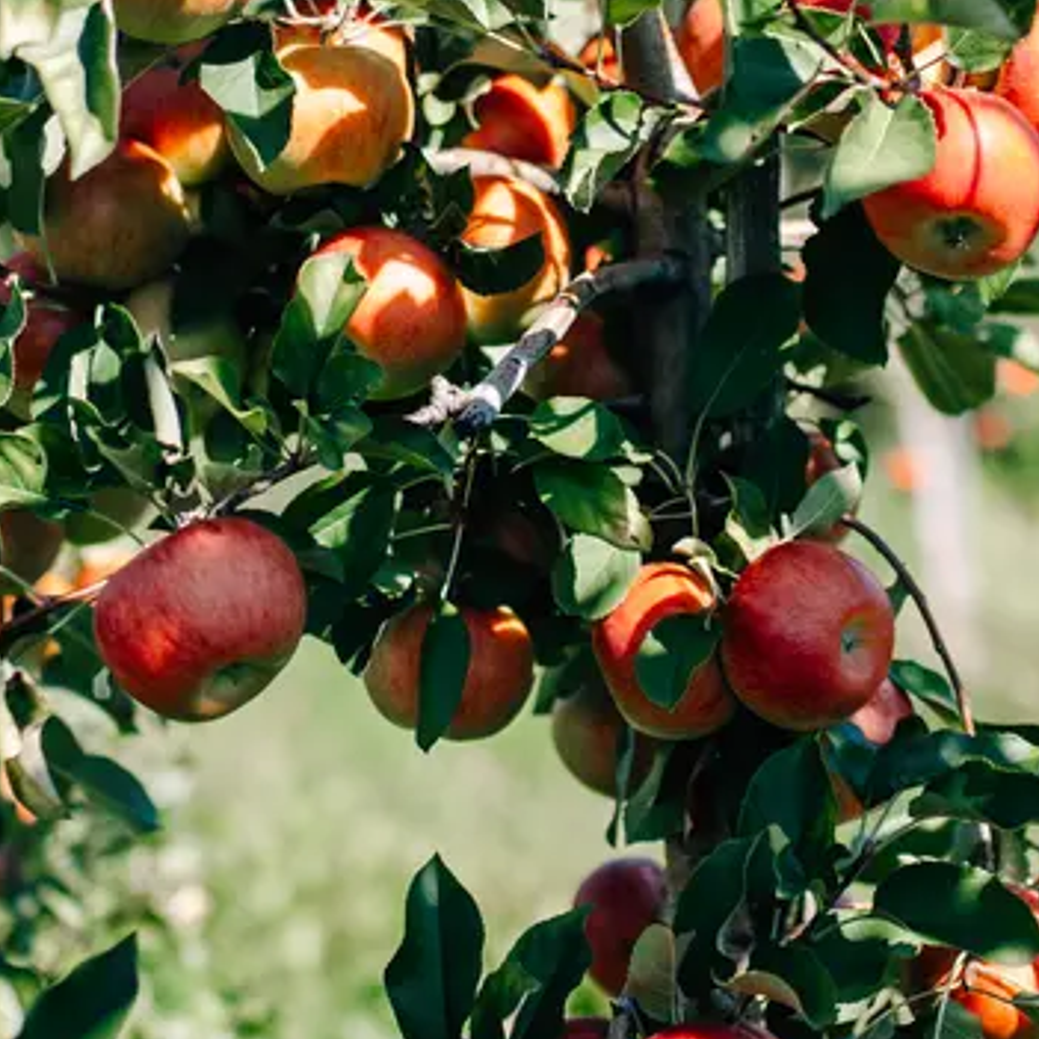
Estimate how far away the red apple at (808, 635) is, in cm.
104.2
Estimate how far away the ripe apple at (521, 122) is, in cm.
126.8
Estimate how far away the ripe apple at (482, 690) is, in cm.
114.7
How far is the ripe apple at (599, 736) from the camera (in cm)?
134.2
